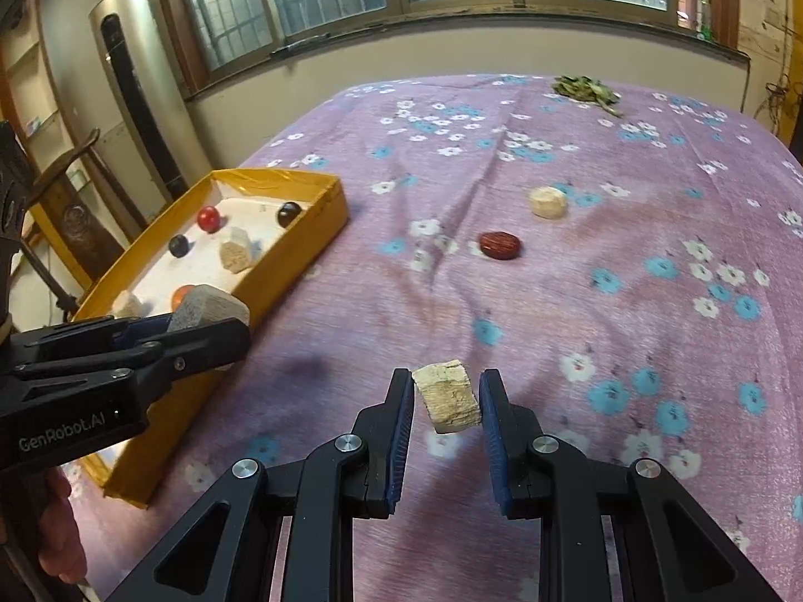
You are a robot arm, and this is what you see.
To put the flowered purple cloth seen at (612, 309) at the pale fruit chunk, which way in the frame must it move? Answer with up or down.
down
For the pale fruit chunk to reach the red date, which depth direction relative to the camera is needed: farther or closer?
farther
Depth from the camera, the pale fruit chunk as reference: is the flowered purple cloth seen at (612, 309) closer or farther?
farther
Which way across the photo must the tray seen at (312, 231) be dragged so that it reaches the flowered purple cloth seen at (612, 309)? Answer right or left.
right
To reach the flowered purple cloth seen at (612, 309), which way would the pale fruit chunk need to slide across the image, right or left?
right
